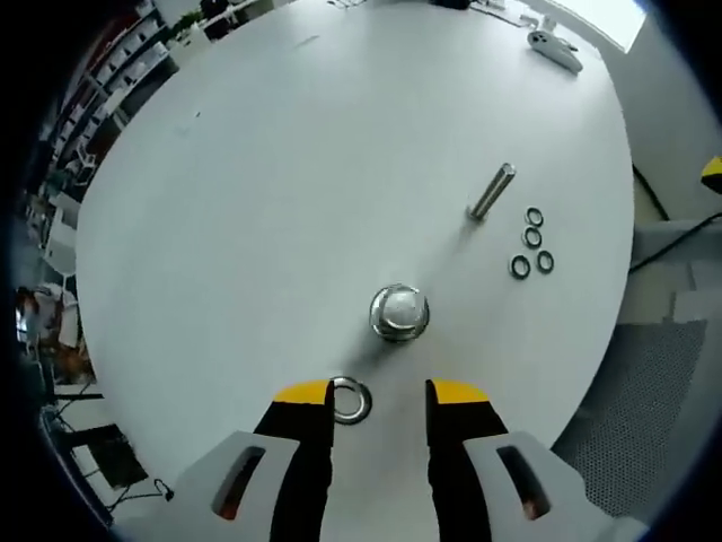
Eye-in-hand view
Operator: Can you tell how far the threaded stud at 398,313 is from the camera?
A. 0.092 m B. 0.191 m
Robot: A. 0.092 m
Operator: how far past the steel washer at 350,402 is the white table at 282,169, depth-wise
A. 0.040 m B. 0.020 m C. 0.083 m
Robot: A. 0.040 m
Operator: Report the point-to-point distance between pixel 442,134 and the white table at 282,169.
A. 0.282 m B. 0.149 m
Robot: B. 0.149 m
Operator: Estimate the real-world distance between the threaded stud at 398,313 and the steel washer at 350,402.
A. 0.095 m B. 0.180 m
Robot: A. 0.095 m
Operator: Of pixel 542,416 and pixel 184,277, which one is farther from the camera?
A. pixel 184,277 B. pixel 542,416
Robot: A. pixel 184,277
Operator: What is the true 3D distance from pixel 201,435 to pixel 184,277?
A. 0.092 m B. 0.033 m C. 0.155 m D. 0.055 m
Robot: C. 0.155 m
